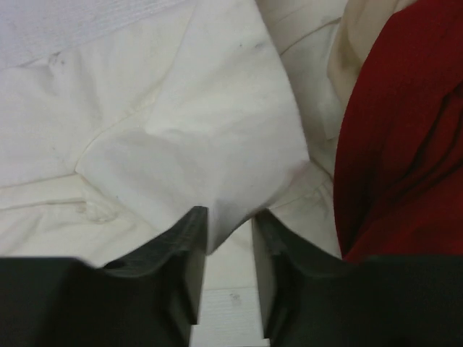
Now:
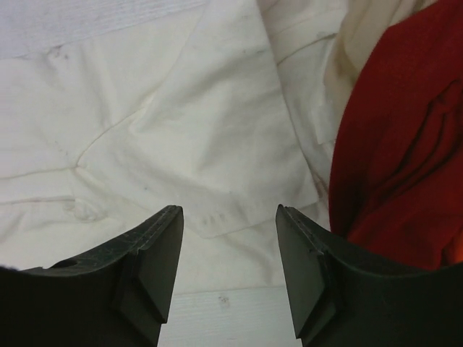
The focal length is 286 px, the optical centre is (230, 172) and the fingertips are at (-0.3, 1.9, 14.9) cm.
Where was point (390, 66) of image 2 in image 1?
[394, 60]
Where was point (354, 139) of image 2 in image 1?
[356, 140]
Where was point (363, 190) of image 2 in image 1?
[370, 192]
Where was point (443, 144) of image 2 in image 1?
[460, 142]
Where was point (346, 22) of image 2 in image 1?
[350, 6]
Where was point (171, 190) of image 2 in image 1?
[173, 192]
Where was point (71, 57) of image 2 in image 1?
[67, 62]
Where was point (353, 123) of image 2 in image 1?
[354, 123]
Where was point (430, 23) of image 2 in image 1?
[441, 7]
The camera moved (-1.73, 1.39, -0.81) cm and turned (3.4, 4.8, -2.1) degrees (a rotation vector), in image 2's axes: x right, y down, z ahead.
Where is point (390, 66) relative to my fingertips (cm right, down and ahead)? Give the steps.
In image 1: (394, 60)
Lens distortion: small
Without the rotation = (394, 60) rotated by (-3.4, -4.8, 2.1) degrees = (364, 89)
Parallax in x = 364 - 390 = -26 px
Pixels from centre = 364 - 230 = 134 px
Depth = (focal length × move right - pixels from centre × move ahead) / parallax = (286 × (-1.73) - 134 × (-0.81)) / (-26) = (-494.78 - (-108.54)) / (-26) = -386.24 / (-26) = 14.9 cm
Right of the camera ≈ 8.5 cm
Down from the camera ≈ -5.6 cm
Offset = (right, down, depth) - fingertips = (8.5, -5.6, 14.9) - (-0.3, 1.9, 14.9) = (8.8, -7.5, 0.0) cm
Is that point where the fingertips would close? no
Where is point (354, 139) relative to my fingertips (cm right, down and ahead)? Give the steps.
In image 1: (356, 140)
Lens distortion: small
Without the rotation = (356, 140) rotated by (-3.4, -4.8, 2.1) degrees = (329, 162)
Parallax in x = 329 - 354 = -25 px
Pixels from centre = 329 - 230 = 99 px
Depth = (focal length × move right - pixels from centre × move ahead) / parallax = (286 × (-1.73) - 99 × (-0.81)) / (-25) = (-494.78 - (-80.19)) / (-25) = -414.59 / (-25) = 16.6 cm
Right of the camera = (x - centre x) × depth / focal length = (354 - 230) × 16.6 / 286 = 7.2 cm
Down from the camera = (y - centre y) × depth / focal length = (139 - 172) × 16.6 / 286 = -1.9 cm
Offset = (right, down, depth) - fingertips = (7.2, -1.9, 16.6) - (-0.3, 1.9, 14.9) = (7.5, -3.8, 1.7) cm
Is that point where the fingertips would close? no
